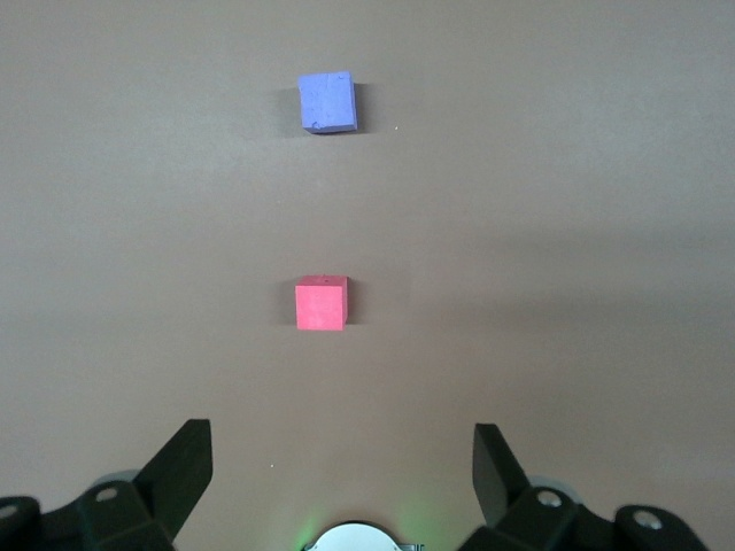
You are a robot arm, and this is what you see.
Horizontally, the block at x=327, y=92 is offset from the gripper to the left.
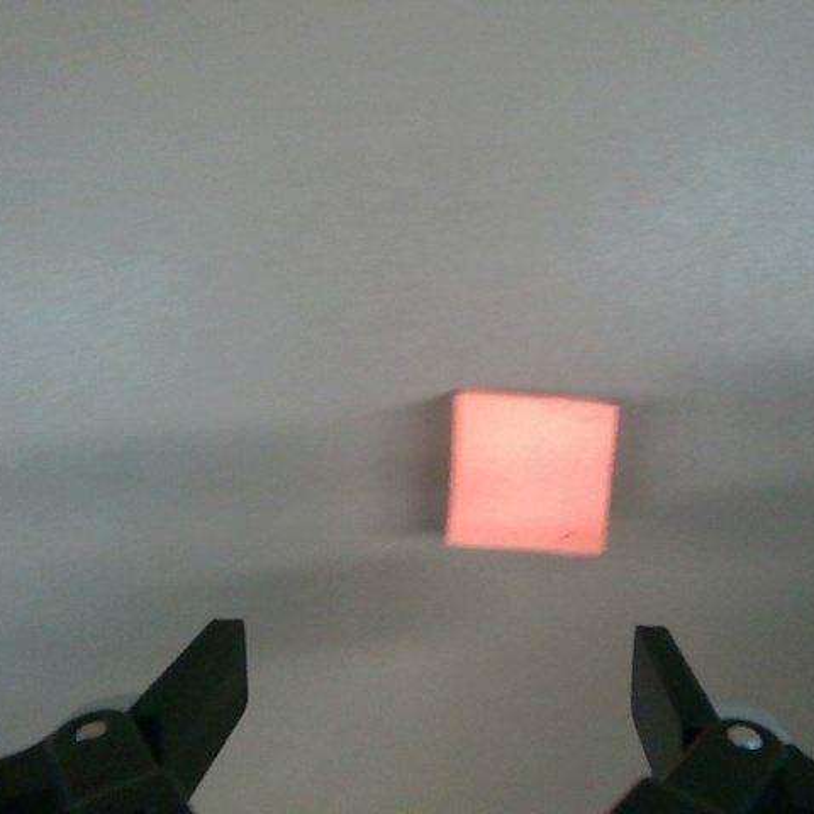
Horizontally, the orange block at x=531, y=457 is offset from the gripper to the right.
